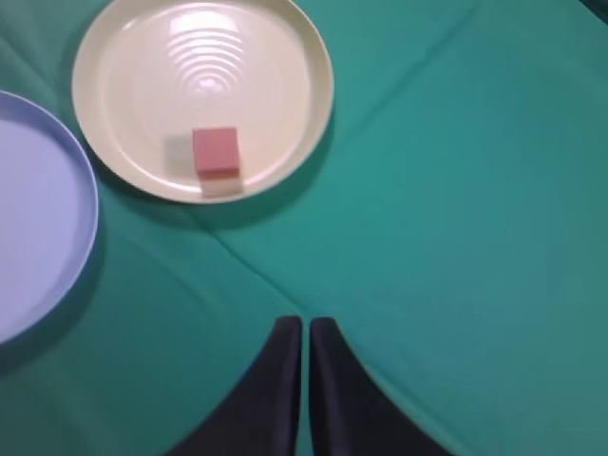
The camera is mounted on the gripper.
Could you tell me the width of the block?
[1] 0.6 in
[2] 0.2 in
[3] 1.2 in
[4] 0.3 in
[3]
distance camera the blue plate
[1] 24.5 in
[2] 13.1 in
[2]
